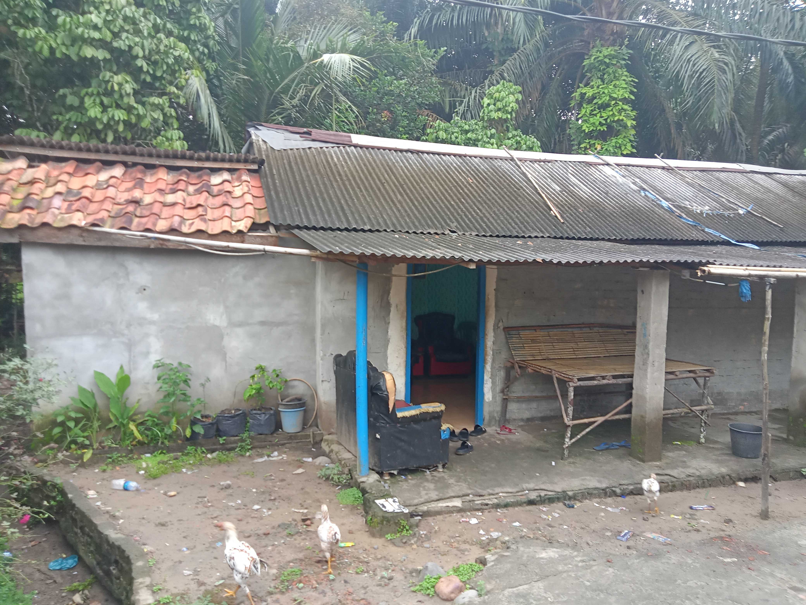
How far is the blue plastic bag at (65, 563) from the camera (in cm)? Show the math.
Opposite edges: (48, 567), (78, 560)
Real size: about 24.6 cm
Apparent size = sqrt((78 - 48)^2 + (567 - 560)^2) = 31 px
Focal length: about 650 px
Depth = focal length * real size / apparent size = 650 * 24.6 / 31 = 515.8 cm
